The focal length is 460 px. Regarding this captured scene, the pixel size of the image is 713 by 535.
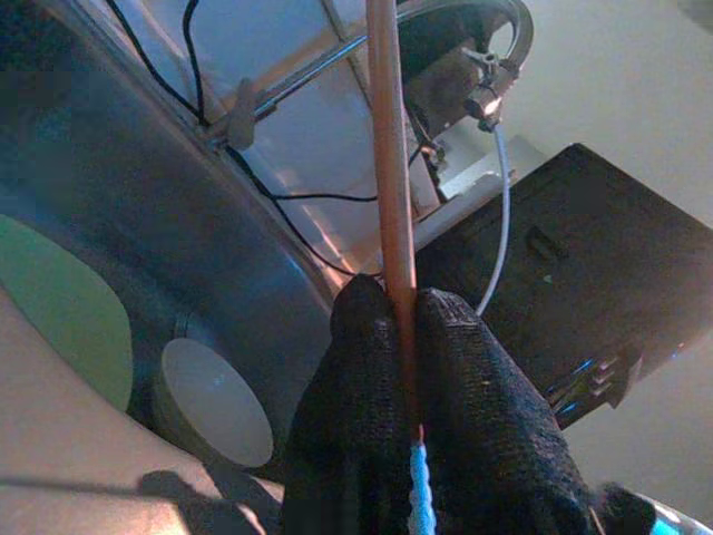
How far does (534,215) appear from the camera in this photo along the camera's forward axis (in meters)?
0.65

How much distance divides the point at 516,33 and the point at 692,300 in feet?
1.29

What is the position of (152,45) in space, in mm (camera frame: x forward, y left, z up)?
(441, 209, 220)

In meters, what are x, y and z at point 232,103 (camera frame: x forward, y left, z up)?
(0.494, 0.144, 0.181)

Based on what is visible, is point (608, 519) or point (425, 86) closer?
point (608, 519)

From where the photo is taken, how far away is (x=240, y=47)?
18.74 inches

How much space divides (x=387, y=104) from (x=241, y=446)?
0.44m

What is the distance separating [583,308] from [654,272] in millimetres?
96

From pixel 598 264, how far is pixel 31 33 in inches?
24.81

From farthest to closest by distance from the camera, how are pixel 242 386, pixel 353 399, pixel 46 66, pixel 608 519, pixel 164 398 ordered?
pixel 242 386 > pixel 164 398 > pixel 46 66 > pixel 608 519 > pixel 353 399

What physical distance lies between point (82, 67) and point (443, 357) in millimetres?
406

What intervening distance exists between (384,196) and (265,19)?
457 millimetres

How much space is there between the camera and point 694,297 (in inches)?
21.37

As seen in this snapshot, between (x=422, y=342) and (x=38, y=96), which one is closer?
(x=422, y=342)

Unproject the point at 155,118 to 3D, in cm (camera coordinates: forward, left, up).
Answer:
(41.6, 19.3, 13.8)

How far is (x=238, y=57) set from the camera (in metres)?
0.48

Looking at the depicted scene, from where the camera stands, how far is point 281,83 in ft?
1.56

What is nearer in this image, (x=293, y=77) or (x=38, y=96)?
(x=38, y=96)

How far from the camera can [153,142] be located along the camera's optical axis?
42.9 centimetres

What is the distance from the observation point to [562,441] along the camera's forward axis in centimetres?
6.2

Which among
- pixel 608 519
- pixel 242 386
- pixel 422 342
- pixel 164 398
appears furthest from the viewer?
pixel 242 386

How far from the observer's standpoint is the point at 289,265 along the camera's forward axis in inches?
23.13

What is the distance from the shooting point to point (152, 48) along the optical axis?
0.44 meters
